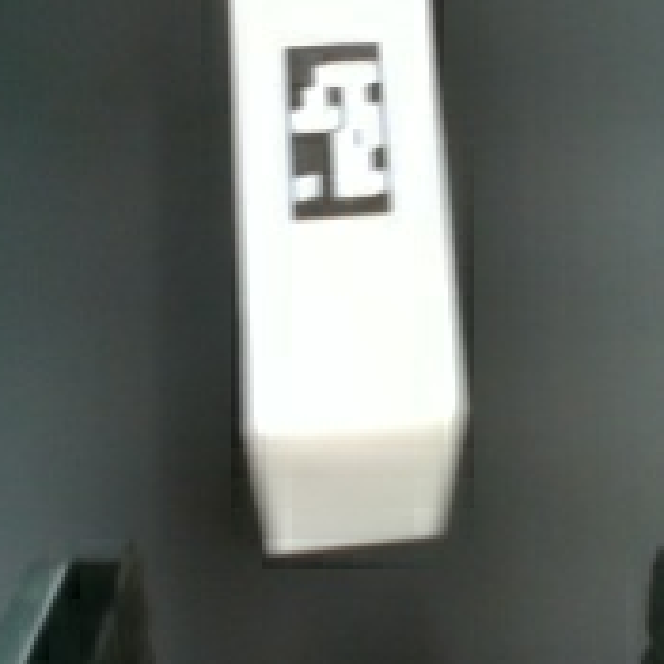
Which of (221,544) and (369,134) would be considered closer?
(369,134)

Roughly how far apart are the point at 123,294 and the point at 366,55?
0.06m

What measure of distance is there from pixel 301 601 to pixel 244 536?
14mm

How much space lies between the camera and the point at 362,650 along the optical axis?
12.7 centimetres

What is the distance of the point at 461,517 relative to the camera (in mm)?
132

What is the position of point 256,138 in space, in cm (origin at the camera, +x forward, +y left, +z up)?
(10.7, 1.4, 1.9)

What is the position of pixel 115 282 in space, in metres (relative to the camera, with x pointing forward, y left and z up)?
(0.137, 0.049, 0.006)

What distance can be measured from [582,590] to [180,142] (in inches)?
4.24

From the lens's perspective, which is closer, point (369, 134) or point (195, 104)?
point (369, 134)

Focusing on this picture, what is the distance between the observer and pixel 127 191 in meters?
0.14

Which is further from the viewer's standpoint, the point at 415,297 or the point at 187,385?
the point at 187,385

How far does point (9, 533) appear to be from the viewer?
0.424 feet

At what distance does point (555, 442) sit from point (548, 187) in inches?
1.38

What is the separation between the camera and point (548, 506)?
13.3 centimetres

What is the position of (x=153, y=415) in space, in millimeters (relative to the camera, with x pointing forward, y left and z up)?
(133, 39, -10)

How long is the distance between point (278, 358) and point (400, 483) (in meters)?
0.03

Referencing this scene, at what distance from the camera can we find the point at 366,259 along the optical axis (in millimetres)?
104

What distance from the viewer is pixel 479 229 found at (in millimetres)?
142

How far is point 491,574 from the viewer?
0.428 ft

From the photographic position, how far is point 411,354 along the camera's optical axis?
0.333 feet

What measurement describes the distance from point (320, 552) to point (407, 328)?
4.1 cm
